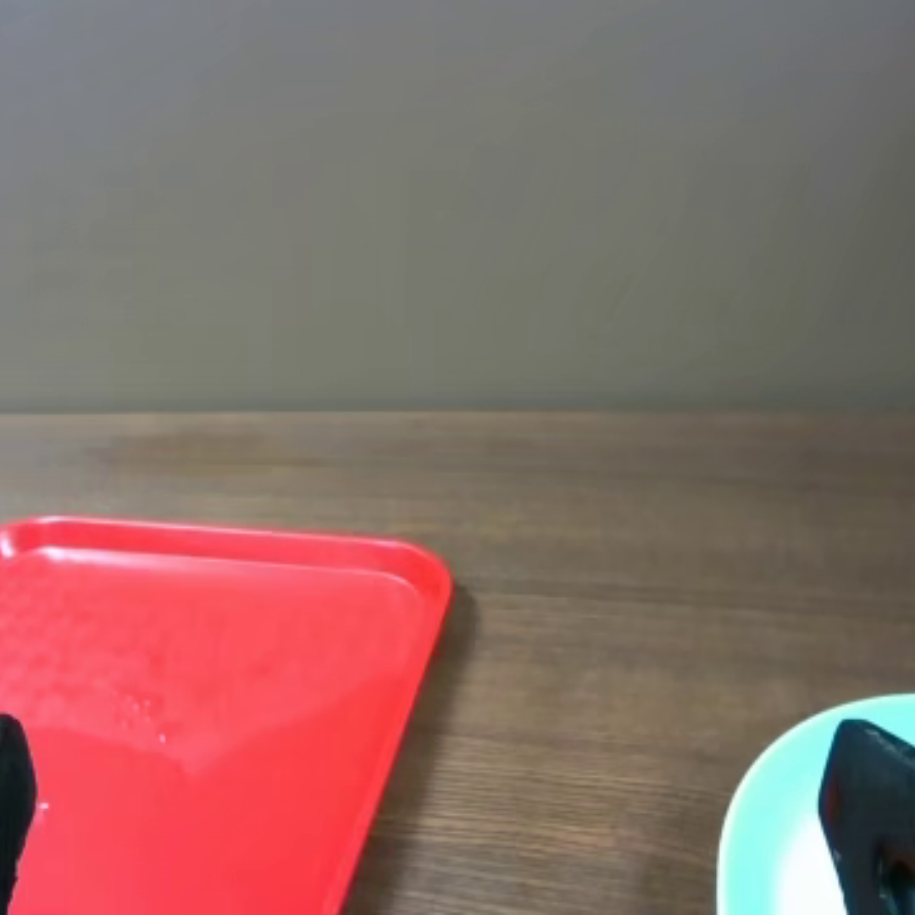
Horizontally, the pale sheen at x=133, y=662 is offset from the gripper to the left.
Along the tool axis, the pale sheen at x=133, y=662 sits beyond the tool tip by 24.6 cm.
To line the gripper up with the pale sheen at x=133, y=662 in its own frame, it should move 14.3 cm left and 18.4 cm down.
